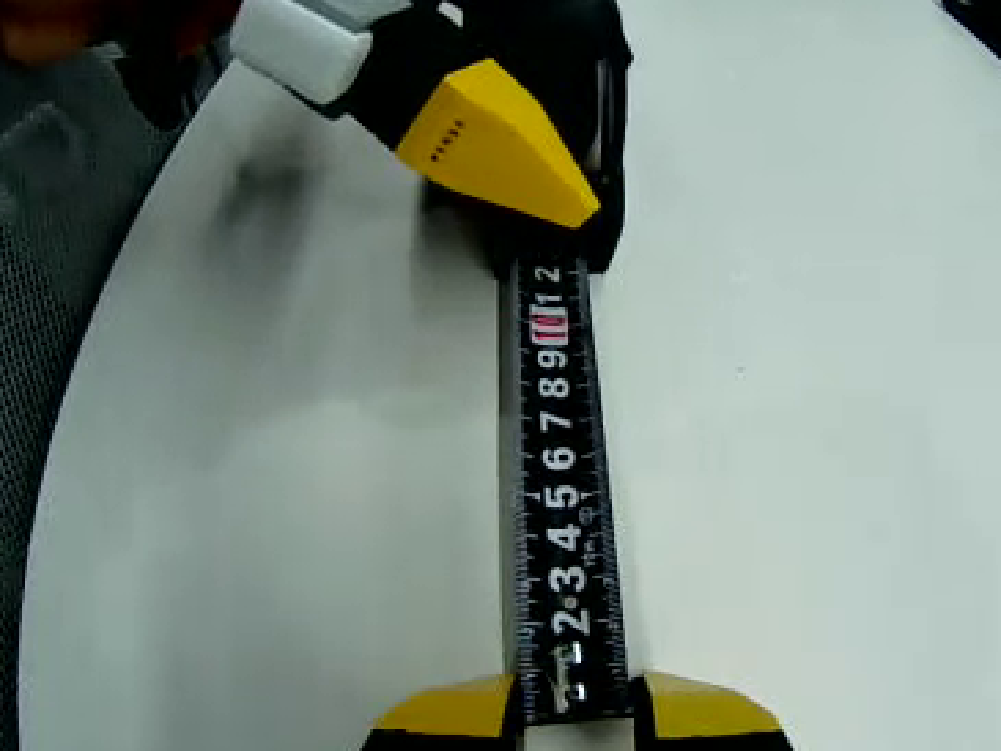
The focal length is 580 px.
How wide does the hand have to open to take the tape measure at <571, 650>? 2.2 cm.
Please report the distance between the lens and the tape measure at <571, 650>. 11.4 cm.
